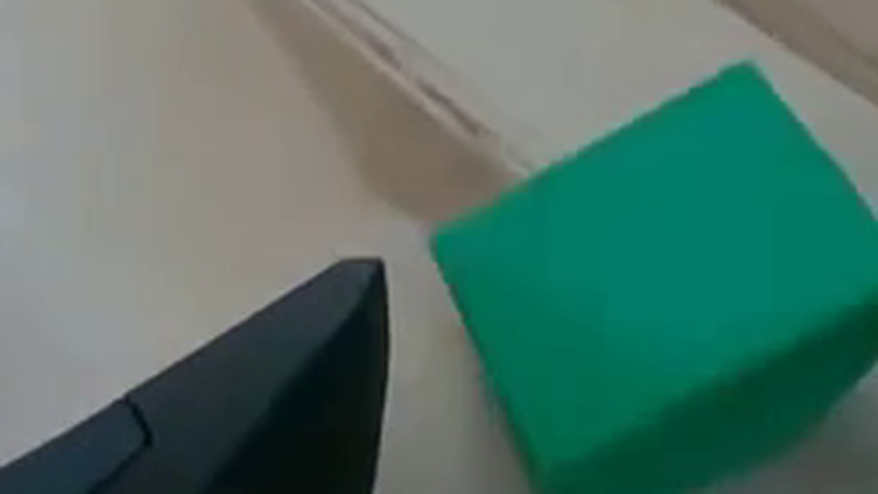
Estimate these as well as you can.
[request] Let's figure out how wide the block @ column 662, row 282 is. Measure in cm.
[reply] About 4 cm across.
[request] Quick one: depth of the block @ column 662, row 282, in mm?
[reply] The camera is 103 mm from the block @ column 662, row 282.
